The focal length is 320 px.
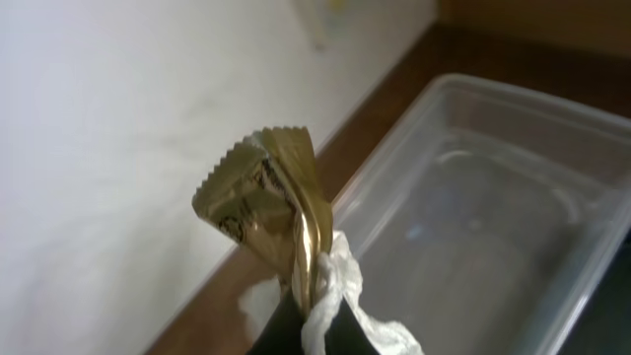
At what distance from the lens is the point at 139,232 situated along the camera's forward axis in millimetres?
329

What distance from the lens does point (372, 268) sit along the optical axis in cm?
35.4

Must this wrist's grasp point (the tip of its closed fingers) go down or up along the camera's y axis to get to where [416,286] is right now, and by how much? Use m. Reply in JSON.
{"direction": "down", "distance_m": 0.079}

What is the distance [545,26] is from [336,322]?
0.510 m

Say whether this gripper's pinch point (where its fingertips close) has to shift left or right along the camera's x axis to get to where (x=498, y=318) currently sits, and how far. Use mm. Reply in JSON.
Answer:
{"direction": "right", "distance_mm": 172}

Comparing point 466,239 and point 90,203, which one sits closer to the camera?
point 90,203

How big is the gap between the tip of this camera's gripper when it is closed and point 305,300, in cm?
2.1

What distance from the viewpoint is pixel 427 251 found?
1.121 feet

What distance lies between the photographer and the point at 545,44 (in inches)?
16.60

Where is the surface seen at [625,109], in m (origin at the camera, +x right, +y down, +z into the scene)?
(0.341, -0.072, 0.346)

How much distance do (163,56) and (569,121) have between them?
0.371 metres

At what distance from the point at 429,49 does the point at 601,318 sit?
390 millimetres

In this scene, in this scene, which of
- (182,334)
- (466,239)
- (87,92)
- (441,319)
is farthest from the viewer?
(182,334)

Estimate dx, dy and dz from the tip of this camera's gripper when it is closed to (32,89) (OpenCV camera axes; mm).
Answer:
(-190, -94, 120)

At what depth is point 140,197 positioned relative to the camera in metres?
0.311

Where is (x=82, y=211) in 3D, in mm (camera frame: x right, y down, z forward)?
(-202, 31, 278)

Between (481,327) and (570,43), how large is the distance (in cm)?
37.0

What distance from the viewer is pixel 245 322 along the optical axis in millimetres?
382

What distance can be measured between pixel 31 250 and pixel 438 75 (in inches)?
19.85

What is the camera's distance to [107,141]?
265 mm

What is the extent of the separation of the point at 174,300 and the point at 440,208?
352 mm

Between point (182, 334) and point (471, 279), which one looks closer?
point (471, 279)

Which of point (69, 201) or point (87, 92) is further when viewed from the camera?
point (69, 201)

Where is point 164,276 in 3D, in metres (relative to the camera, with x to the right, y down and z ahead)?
(-0.179, 0.121, 0.384)

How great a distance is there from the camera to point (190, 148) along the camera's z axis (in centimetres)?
32.2

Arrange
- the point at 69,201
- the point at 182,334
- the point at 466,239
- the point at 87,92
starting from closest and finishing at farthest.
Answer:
the point at 87,92 < the point at 69,201 < the point at 466,239 < the point at 182,334

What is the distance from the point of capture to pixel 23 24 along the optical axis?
197 mm
